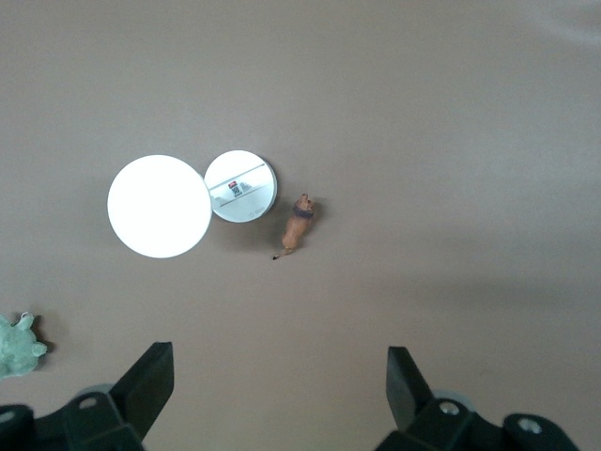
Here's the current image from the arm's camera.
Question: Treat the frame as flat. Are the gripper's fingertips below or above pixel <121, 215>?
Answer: Below

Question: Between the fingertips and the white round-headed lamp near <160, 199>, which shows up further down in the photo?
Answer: The fingertips

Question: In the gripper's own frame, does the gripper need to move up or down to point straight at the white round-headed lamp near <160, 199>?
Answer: Up

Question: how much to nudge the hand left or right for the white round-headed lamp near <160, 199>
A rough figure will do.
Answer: Left 15 cm

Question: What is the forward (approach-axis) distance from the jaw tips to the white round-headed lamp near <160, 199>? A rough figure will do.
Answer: Roughly 26 cm

